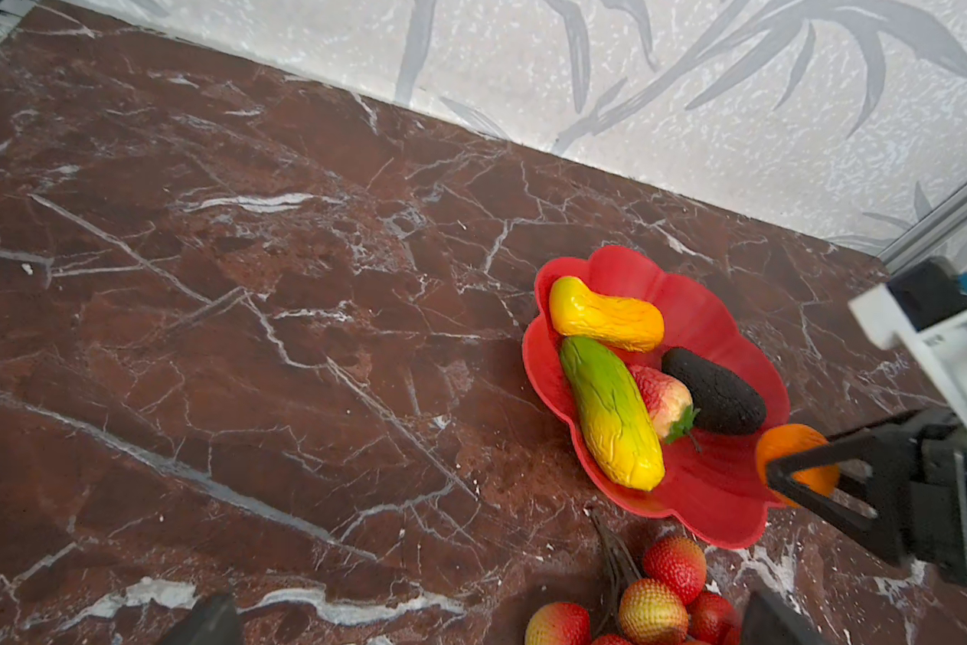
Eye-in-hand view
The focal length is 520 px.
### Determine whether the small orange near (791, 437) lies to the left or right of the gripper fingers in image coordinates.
Right

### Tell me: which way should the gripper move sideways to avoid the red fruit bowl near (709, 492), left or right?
Left

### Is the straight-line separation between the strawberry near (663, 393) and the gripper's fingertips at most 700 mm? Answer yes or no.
Yes

